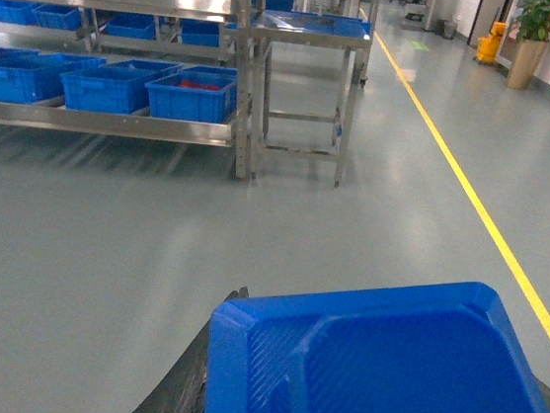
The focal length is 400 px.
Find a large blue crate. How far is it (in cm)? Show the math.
Position in the image: (174, 102)
Edges: (150, 91), (232, 99)
Size in pixels = √((232 − 150)² + (99 − 91)²) = 82 px
Actual size ≈ 38.0 cm
Distance from the camera = focal length × actual size ÷ size in pixels = 400 × 38.0 ÷ 82 = 185.4 cm
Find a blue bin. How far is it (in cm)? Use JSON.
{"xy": [407, 368], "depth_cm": 6.2}
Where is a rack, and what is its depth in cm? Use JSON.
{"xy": [109, 0], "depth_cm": 158.6}
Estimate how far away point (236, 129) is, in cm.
199.3
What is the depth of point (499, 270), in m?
1.743
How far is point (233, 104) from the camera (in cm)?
205.1
